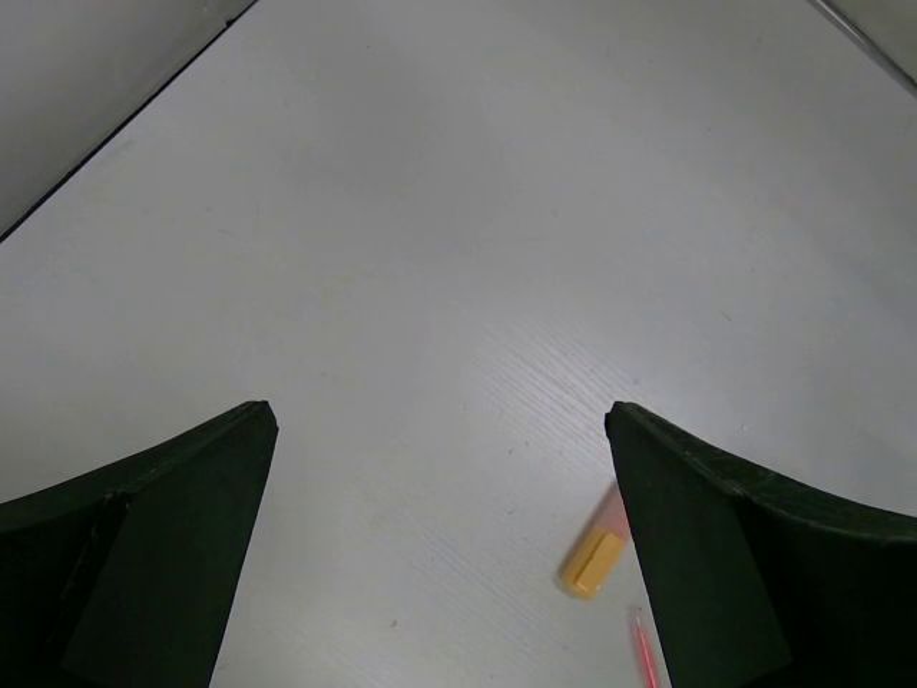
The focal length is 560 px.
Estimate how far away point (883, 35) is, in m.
0.489
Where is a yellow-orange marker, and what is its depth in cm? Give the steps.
Pixel: (591, 562)
Edges: (585, 534), (619, 554)
Apparent size = √((619 - 585)² + (554 - 534)²) = 39 px
Physical size ≈ 2.5 cm
Depth = focal length × physical size / apparent size = 560 × 2.5 / 39 = 35.9 cm
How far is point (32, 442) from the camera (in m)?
0.317
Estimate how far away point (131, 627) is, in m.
0.086
